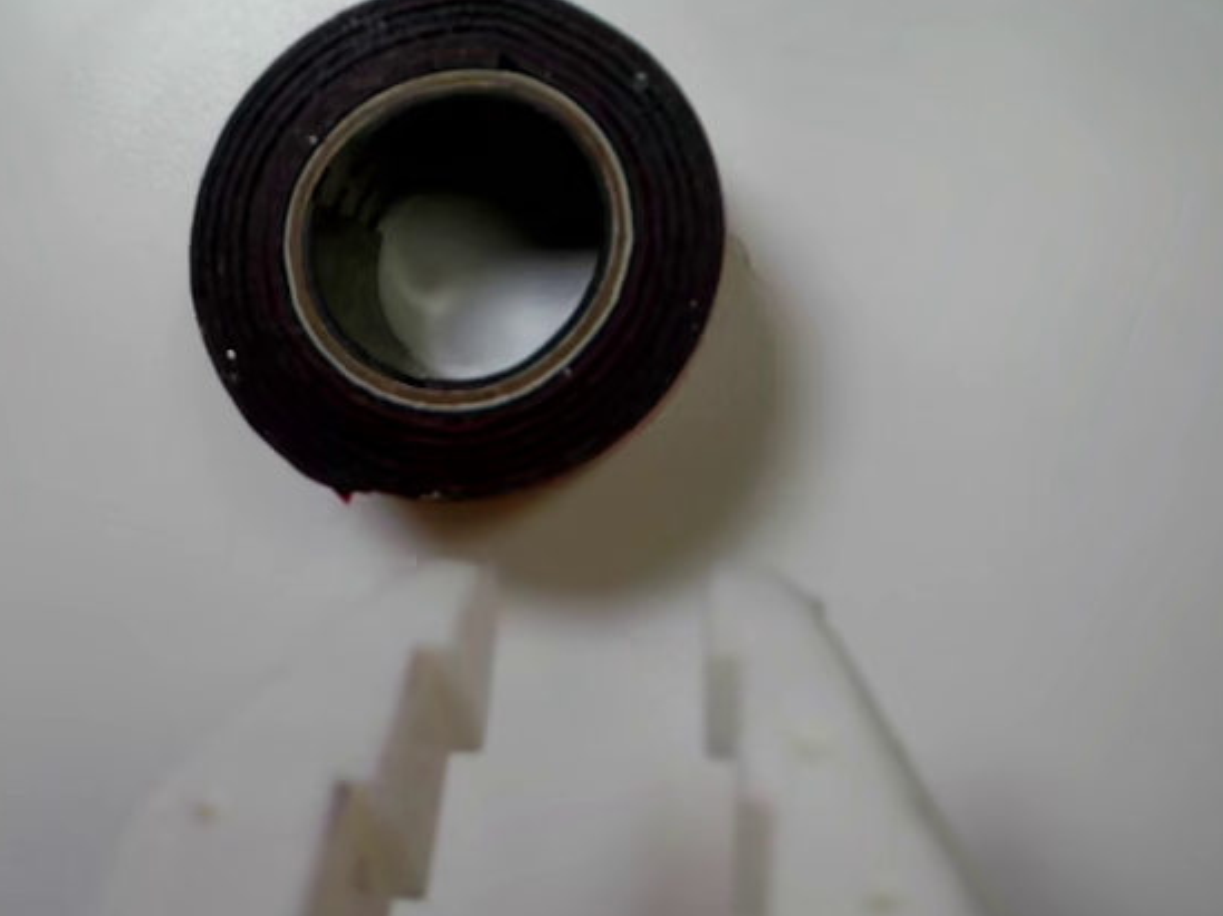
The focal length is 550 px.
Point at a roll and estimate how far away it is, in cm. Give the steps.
Location: (272, 379)
Edges: (192, 239), (725, 239)
Apparent span = 725 − 192 = 533 px
Physical span ≈ 13.8 cm
Depth = focal length × physical span ÷ apparent span = 550 × 13.8 ÷ 533 = 14.2 cm
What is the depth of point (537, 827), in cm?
16.5
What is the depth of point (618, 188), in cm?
13.9
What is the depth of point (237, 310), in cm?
14.1
